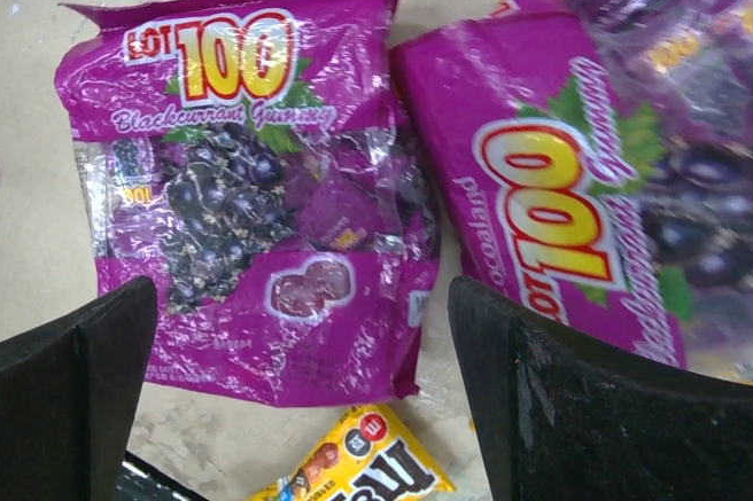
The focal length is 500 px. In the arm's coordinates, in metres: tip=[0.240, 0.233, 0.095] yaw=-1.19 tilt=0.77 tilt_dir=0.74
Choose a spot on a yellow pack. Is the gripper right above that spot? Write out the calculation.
Yellow pack: at (371, 463)
Spot straight below the gripper: (337, 256)
Offset right in the picture ≈ 0.009 m
Offset up in the picture ≈ -0.103 m
Picture right, in the arm's axes = (cos(yaw), sin(yaw)) = (cos(-1.19), sin(-1.19)) = (0.372, -0.928)
Picture up, in the arm's axes = (-sin(yaw), cos(yaw)) = (0.928, 0.372)
Move = offset right × picture right + offset up × picture up = 0.009 × (0.372, -0.928) + (-0.103) × (0.928, 0.372) = (-0.092, -0.047) m
Goal = tip + move = (0.240, 0.233) + (-0.092, -0.047) = (0.148, 0.186) m
Length of the move = √((-0.092)² + (-0.047)²) = 0.103 m
Lined up (within 0.02 m)? 0.103 ≥ 0.02, so no
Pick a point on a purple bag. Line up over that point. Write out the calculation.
Purple bag: at (259, 200)
Spot straight below the gripper: (337, 256)
Offset right in the picture ≈ -0.031 m
Offset up in the picture ≈ 0.020 m
Picture right, in the arm's axes = (cos(yaw), sin(yaw)) = (cos(-1.19), sin(-1.19)) = (0.372, -0.928)
Picture up, in the arm's axes = (-sin(yaw), cos(yaw)) = (0.928, 0.372)
Move = offset right × picture right + offset up × picture up = -0.031 × (0.372, -0.928) + 0.020 × (0.928, 0.372) = (0.007, 0.036) m
Goal = tip + move = (0.240, 0.233) + (0.007, 0.036) = (0.247, 0.269) m
Length of the move = √(0.007² + 0.036²) = 0.037 m
Already lined up (within 0.02 m)? 0.037 ≥ 0.02, so no
